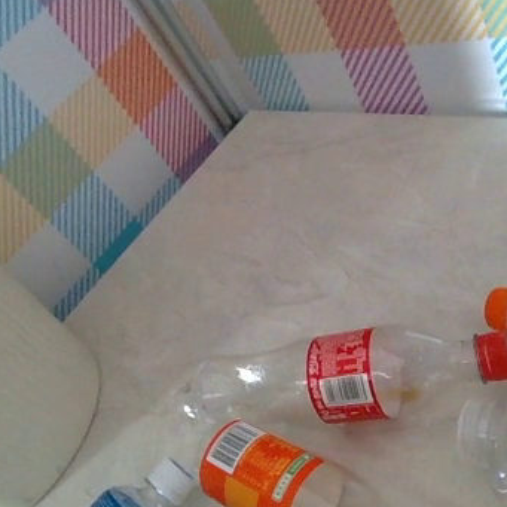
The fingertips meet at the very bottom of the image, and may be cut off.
Is the target, the red-labelled bottle @ [348, 375], left or right of where the fingers are?
The red-labelled bottle @ [348, 375]? right.
How far must the jaws travel forward to reach the level of the red-labelled bottle @ [348, 375]?
I'd say 24.4 centimeters.
